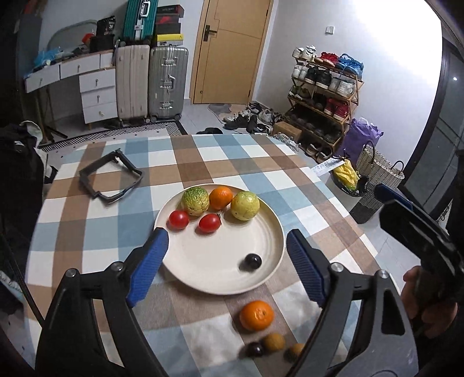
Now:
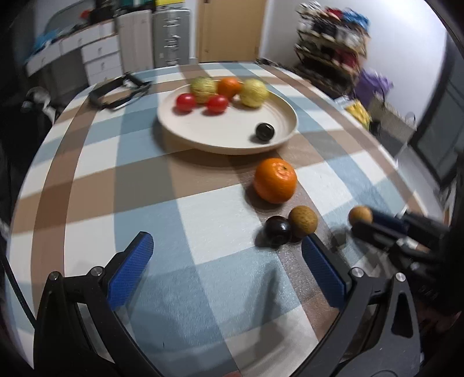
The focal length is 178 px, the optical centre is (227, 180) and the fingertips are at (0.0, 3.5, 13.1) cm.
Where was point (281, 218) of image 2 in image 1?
[258, 344]
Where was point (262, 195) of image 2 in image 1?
[246, 328]
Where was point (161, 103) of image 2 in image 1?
[155, 213]
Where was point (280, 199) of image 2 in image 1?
[259, 330]
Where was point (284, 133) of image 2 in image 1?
[271, 256]
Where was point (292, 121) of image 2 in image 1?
[279, 242]
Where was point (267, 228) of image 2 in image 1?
[248, 349]
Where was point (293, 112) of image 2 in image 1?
[282, 231]
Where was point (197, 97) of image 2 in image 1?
[190, 214]
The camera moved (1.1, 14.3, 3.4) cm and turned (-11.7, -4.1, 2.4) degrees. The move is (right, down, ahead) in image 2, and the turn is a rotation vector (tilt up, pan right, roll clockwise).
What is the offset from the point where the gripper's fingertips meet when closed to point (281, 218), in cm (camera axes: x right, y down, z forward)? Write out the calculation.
In image 1: (258, 344)
Lens distortion: too large to triangulate
Estimated depth ≈ 15.8 cm
Right of the camera ≈ 5.1 cm
Down from the camera ≈ 3.5 cm
From the fingertips = (right, down, depth) - fingertips = (5.1, 3.5, 15.8) - (0.0, 3.5, 13.1) = (5.1, 0.0, 2.7) cm
Between the fingers? no
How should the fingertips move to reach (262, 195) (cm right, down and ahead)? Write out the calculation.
In image 1: (246, 328)
Lens distortion: too large to triangulate
Estimated depth ≈ 18.0 cm
Right of the camera ≈ 3.7 cm
Down from the camera ≈ 1.6 cm
From the fingertips = (right, down, depth) - fingertips = (3.7, 1.6, 18.0) - (0.0, 3.5, 13.1) = (3.7, -1.9, 4.9) cm
Between the fingers? no
